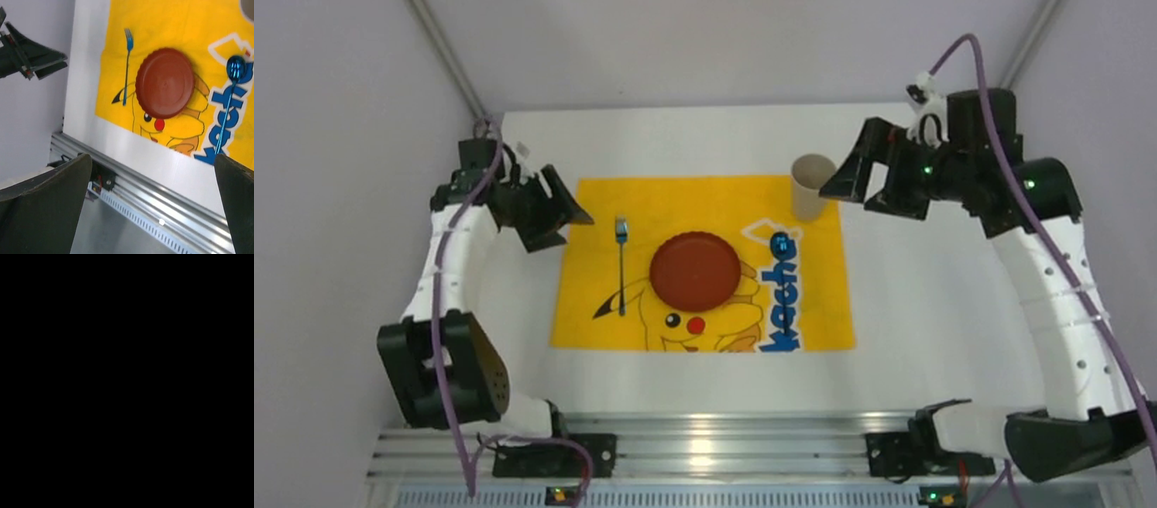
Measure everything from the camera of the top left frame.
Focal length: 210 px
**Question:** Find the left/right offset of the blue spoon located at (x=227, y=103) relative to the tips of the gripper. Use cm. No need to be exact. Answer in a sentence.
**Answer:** With respect to the gripper tips, the lateral displacement of the blue spoon located at (x=227, y=103) is 15 centimetres right.

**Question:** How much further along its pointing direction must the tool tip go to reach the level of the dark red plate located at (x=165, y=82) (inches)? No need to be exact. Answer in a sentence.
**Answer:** Only counting the approach direction, the dark red plate located at (x=165, y=82) is forward of the fingertip plane by 14 inches.

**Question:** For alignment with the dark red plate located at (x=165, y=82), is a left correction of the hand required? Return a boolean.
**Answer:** false

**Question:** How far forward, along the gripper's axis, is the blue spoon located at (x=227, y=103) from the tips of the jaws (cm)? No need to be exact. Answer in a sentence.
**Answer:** Depth-wise, along the approach, the blue spoon located at (x=227, y=103) lies in front of the fingers by 24 centimetres.

